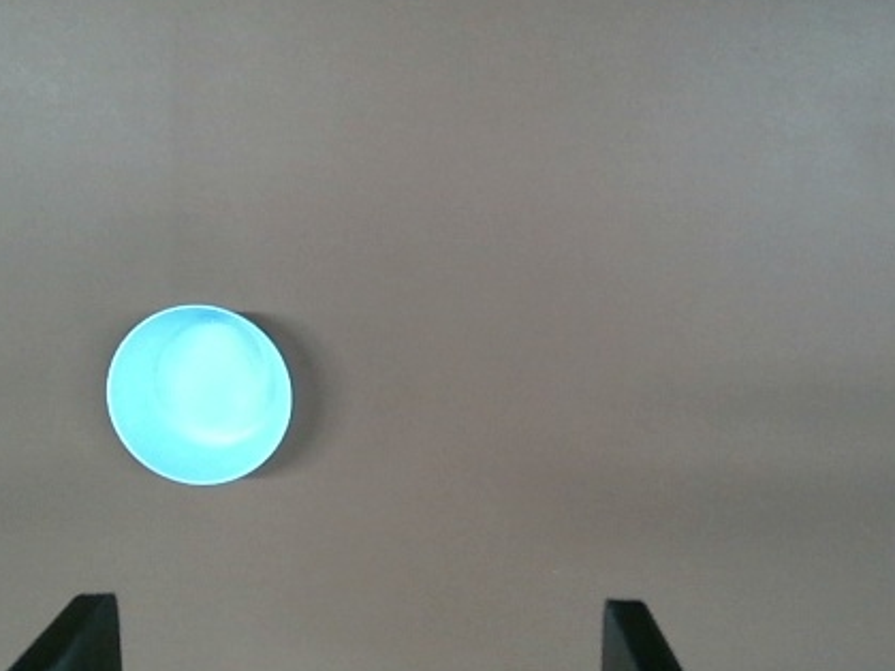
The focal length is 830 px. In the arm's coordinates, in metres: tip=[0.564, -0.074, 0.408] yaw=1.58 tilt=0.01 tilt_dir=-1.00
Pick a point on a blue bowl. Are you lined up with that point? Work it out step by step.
Blue bowl: pixel (201, 396)
Where the gripper would land: (408, 331)
Offset right in the picture ≈ -0.145 m
Offset up in the picture ≈ -0.044 m
Picture right, in the arm's axes = (cos(yaw), sin(yaw)) = (cos(1.58), sin(1.58)) = (-0.009, 1.000)
Picture up, in the arm's axes = (-sin(yaw), cos(yaw)) = (-1.000, -0.009)
Move = offset right * picture right + offset up * picture up = -0.145 * (-0.009, 1.000) + (-0.044) * (-1.000, -0.009) = (0.045, -0.145) m
New position = tip + move = (0.564, -0.074) + (0.045, -0.145) = (0.609, -0.219) m
Distance to move = sqrt(0.045^2 + (-0.145)^2) = 0.152 m
Lined up (within 0.02 m)? 0.152 >= 0.02, so no
